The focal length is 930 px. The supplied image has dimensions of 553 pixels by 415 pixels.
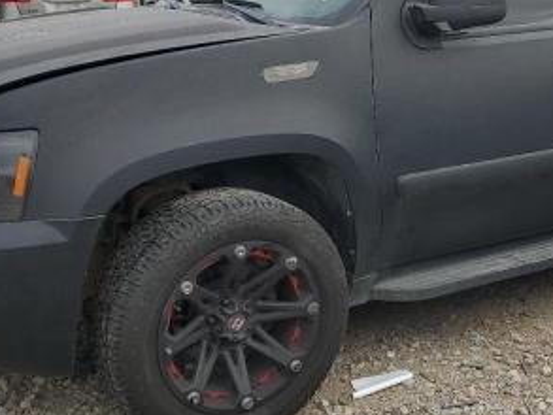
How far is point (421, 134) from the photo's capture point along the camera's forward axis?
10.6ft

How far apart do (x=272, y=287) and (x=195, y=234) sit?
1.13 ft

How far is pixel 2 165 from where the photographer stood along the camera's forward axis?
2.74m

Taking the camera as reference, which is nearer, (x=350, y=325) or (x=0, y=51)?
(x=0, y=51)

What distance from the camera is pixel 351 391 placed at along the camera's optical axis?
3421 millimetres

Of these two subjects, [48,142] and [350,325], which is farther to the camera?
[350,325]

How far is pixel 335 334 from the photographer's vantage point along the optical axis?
3130 mm

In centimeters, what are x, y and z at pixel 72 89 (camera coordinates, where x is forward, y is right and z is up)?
(279, -59, 34)

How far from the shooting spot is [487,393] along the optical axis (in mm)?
3352

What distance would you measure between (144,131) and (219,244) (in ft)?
1.34

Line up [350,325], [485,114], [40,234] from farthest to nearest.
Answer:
[350,325] → [485,114] → [40,234]

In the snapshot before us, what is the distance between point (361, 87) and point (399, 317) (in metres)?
1.26

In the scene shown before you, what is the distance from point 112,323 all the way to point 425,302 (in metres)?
1.70

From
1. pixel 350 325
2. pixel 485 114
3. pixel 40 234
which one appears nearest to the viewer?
pixel 40 234

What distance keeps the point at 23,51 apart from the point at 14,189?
1.74 feet

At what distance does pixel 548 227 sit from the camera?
11.9 feet

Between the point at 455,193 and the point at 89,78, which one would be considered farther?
the point at 455,193

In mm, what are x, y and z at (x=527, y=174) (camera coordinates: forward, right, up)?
(3434, 944, 122)

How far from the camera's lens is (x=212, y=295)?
2967 millimetres

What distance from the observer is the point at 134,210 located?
3.10 m

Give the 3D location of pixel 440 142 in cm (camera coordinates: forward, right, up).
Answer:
(326, 58, 23)

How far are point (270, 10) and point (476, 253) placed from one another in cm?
120

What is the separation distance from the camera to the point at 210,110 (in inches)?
114
